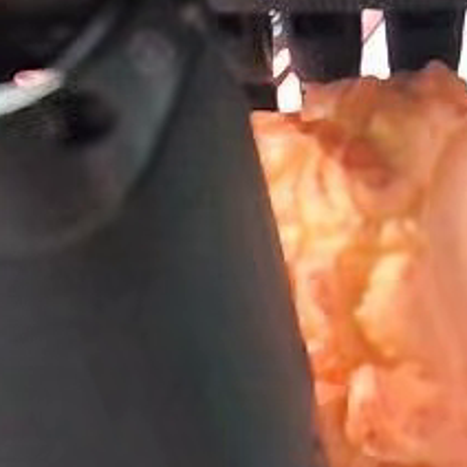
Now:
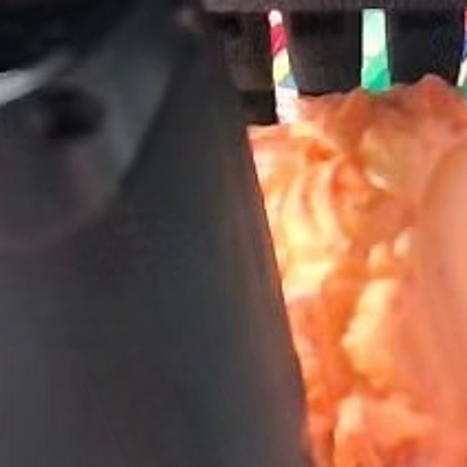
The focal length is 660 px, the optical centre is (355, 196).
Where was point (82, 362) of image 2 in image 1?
on the gripper
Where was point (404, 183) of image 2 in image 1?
moved
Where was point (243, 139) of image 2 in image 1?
on the gripper
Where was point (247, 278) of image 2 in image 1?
on the gripper
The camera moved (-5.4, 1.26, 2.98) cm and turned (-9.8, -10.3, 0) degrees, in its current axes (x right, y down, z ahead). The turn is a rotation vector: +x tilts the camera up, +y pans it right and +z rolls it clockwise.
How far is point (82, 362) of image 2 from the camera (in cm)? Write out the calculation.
Same point in image 1: it moves with the camera, so can't triangulate
Depth ~ 4.9 cm
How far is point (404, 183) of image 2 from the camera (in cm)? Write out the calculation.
Same point in image 1: it moved, so can't triangulate
Depth ~ 9.9 cm
